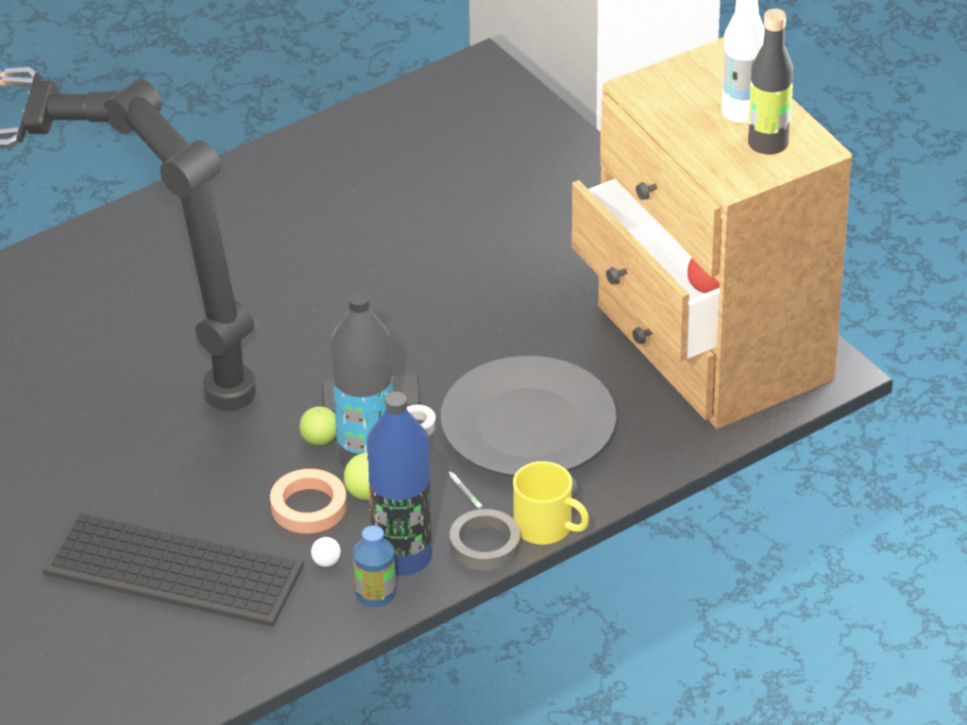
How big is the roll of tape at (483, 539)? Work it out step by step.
Actual size ≈ 10.2 cm
Endpoints: (449, 539), (519, 539)
Size in the image = 519 − 449 = 70 px
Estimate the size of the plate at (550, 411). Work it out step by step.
Actual size ≈ 26.6 cm
Endpoints: (441, 422), (614, 406)
Size in the image = √((614 − 441)² + (422 − 406)²) = 174 px
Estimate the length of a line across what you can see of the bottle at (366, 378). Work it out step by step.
Actual size ≈ 8.5 cm
Endpoints: (333, 380), (391, 377)
Size in the image = √((391 − 333)² + (380 − 377)²) = 58 px
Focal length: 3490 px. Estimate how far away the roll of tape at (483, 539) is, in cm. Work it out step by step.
Distance = focal length × actual size ÷ size in the image = 3490 × 10.2 ÷ 70 = 508.5 cm
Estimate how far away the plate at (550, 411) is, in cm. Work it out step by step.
Distance = focal length × actual size ÷ size in the image = 3490 × 26.6 ÷ 174 = 533.5 cm
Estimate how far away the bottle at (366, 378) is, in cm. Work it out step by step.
Distance = focal length × actual size ÷ size in the image = 3490 × 8.5 ÷ 58 = 511.5 cm
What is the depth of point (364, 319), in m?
5.08
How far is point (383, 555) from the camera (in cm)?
499.2
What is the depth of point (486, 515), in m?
5.15
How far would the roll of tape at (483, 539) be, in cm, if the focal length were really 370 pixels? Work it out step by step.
Distance = focal length × actual size ÷ size in the image = 370 × 10.2 ÷ 70 = 53.9 cm
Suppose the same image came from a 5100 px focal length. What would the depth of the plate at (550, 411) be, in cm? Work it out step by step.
Distance = focal length × actual size ÷ size in the image = 5100 × 26.6 ÷ 174 = 779.7 cm
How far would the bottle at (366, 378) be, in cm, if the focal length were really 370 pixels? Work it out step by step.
Distance = focal length × actual size ÷ size in the image = 370 × 8.5 ÷ 58 = 54.2 cm
